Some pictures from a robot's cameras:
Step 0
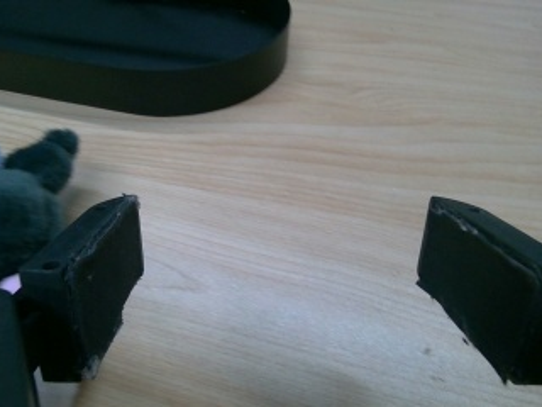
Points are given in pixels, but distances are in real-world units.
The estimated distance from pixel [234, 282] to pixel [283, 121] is 106 mm.
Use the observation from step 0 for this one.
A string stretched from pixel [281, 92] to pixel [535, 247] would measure 184 mm.
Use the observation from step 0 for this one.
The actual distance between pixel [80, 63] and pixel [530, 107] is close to 266 mm.
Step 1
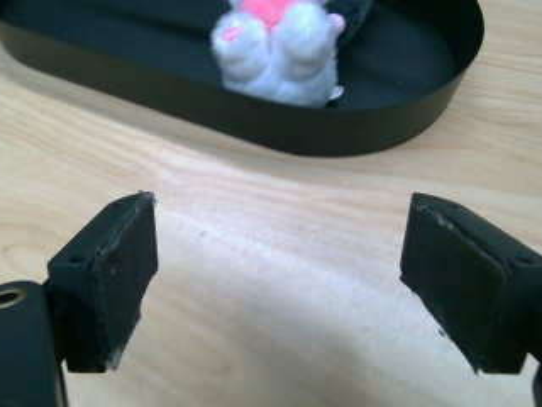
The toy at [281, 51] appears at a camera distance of 146 mm.
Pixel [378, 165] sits 172 mm from the camera.
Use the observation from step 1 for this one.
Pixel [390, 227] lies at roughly 154 mm from the camera.
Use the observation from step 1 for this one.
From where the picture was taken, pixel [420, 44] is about 219 mm away.
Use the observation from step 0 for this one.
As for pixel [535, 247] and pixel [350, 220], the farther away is pixel [350, 220].
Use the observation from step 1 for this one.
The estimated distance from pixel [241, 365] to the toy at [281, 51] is 118 mm.
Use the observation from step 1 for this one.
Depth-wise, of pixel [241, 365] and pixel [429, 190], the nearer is pixel [241, 365].
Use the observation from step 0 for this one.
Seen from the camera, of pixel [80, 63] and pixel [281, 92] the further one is pixel [281, 92].
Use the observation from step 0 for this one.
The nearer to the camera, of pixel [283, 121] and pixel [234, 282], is pixel [234, 282].
